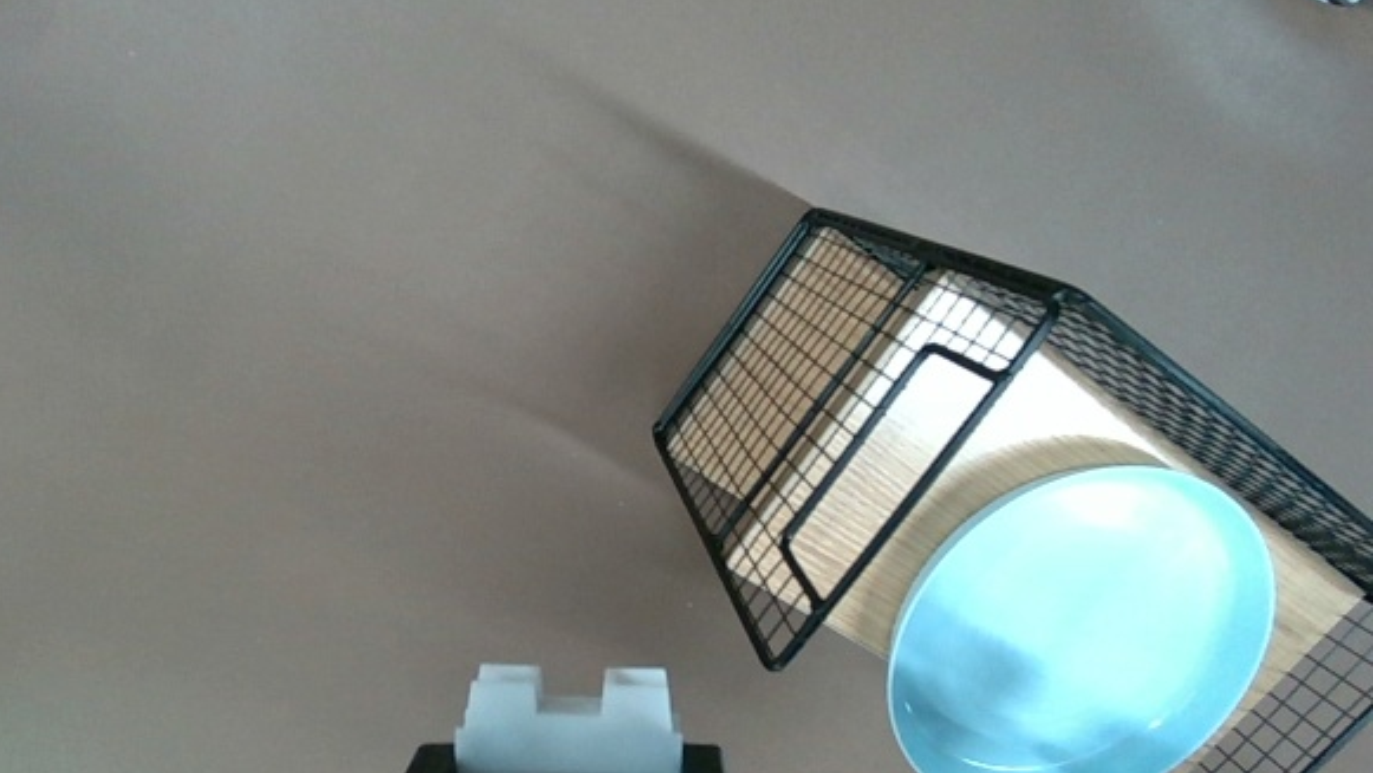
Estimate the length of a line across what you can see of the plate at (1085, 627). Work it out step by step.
Real size ≈ 18.5 cm
Edge pixels: (889, 699), (1271, 577)
Apparent size = √((1271 − 889)² + (699 − 577)²) = 401 px
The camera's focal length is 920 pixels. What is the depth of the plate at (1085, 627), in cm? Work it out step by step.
Depth = focal length × real size ÷ apparent size = 920 × 18.5 ÷ 401 = 42.4 cm
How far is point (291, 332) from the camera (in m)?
0.50
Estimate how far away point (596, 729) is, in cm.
14.4
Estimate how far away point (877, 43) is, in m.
0.47
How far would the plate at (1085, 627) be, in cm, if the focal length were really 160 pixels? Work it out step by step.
Depth = focal length × real size ÷ apparent size = 160 × 18.5 ÷ 401 = 7.4 cm
